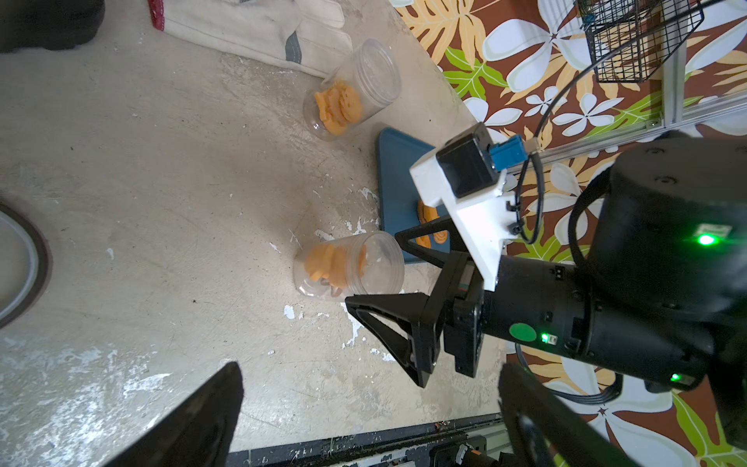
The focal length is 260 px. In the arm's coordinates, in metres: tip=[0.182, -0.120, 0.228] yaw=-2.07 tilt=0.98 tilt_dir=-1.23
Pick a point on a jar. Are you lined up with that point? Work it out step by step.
Jar: at (362, 88)
Where the gripper would land if lowered straight down: (209, 323)
Gap right in the image: about 0.090 m
Gap up in the image: about 0.221 m
Image right, in the arm's axes = (cos(yaw), sin(yaw)) = (cos(-2.07), sin(-2.07)) = (-0.479, -0.878)
Image up, in the arm's axes = (-sin(yaw), cos(yaw)) = (0.878, -0.479)
Move = gap right * image right + gap up * image up = 0.090 * (-0.479, -0.878) + 0.221 * (0.878, -0.479) = (0.151, -0.185) m
New position = tip + move = (0.182, -0.120) + (0.151, -0.185) = (0.333, -0.305) m
Distance to move = sqrt(0.151^2 + (-0.185)^2) = 0.239 m
Lined up (within 0.02 m)? 0.239 >= 0.02, so no
